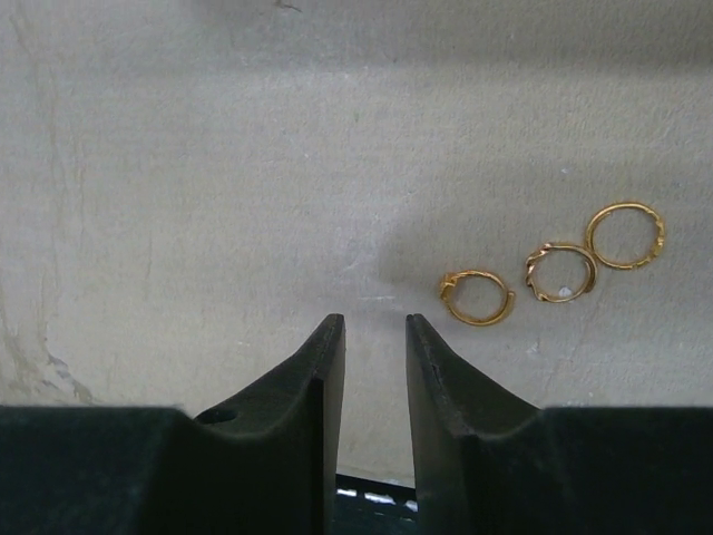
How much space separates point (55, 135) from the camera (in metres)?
0.19

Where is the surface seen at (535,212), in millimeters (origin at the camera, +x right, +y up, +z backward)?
(55, 17, -145)

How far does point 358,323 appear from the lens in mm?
180

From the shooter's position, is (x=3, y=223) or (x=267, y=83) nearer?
(x=267, y=83)

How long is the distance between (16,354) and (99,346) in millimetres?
58

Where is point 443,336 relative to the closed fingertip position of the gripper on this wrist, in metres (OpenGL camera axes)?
(0.025, -0.007, -0.021)

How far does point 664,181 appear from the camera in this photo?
0.430ft

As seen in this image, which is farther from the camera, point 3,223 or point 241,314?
point 3,223

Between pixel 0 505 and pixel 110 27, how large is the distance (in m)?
0.17

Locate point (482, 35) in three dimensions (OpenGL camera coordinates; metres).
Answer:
(0.035, 0.064, -0.132)

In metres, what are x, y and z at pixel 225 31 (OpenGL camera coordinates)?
(-0.041, 0.074, -0.154)

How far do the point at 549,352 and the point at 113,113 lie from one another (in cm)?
17.6

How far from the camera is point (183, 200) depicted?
7.20 inches

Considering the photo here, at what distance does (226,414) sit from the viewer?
7.7 centimetres

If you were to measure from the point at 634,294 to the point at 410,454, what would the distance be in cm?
10.7

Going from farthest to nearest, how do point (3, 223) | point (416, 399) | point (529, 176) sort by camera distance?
point (3, 223) → point (529, 176) → point (416, 399)

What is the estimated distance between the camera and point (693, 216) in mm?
132

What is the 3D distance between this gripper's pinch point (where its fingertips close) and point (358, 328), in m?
0.03

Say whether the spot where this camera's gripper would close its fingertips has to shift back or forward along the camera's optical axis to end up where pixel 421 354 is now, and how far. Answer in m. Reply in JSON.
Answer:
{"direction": "back", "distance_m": 0.041}

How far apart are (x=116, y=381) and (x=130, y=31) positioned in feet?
0.51

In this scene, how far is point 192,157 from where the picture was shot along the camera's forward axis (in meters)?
0.17

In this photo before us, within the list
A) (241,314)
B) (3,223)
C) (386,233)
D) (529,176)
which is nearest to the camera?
(529,176)

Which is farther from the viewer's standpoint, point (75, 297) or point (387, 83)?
point (75, 297)

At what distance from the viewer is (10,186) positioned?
0.679 ft

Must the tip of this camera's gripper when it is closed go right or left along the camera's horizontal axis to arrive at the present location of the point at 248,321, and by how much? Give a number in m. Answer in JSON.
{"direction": "left", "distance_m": 0.048}

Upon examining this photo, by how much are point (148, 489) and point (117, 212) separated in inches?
7.25

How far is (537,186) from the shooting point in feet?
0.47
